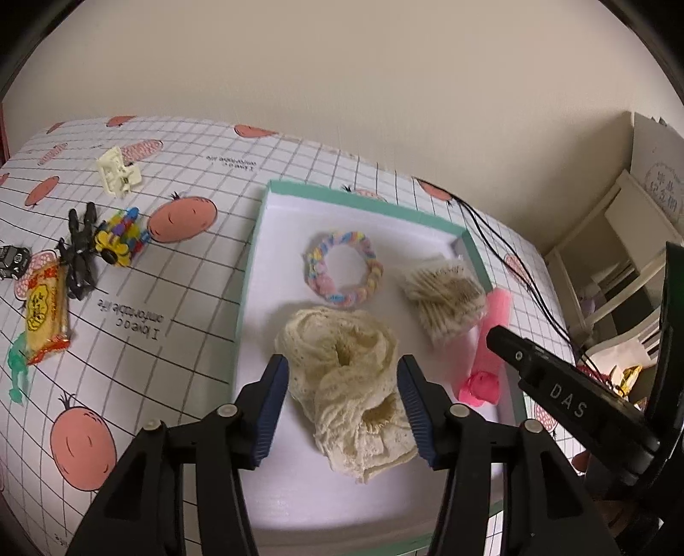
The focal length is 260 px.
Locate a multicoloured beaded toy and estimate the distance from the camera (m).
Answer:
(122, 239), 0.146 m

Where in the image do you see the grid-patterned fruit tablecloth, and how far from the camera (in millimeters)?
(184,308), 167 millimeters

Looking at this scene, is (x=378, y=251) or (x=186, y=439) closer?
(x=186, y=439)

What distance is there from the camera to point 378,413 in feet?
0.455

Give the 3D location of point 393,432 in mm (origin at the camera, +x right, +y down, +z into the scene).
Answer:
(31, 81, 136)

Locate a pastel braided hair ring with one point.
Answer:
(342, 269)

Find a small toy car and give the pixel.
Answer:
(13,258)

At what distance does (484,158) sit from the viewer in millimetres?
367

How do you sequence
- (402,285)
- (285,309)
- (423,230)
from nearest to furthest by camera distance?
(285,309) → (402,285) → (423,230)

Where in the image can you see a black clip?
(79, 252)

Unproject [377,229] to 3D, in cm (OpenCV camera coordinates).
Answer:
(3.9, -6.7, 26.6)

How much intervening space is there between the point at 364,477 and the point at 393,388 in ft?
0.190

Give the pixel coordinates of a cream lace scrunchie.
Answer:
[351, 376]

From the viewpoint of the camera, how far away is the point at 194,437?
0.062m

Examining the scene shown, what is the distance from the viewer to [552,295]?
0.348 metres

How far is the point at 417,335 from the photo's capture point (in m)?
0.212

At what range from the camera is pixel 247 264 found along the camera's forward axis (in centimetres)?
16.9

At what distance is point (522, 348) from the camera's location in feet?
0.417

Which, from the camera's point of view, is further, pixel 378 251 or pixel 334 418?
pixel 378 251

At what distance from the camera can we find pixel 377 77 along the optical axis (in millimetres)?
294

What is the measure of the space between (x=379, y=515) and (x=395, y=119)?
0.484m

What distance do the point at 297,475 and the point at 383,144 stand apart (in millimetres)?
449

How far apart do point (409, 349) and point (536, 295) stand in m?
0.267
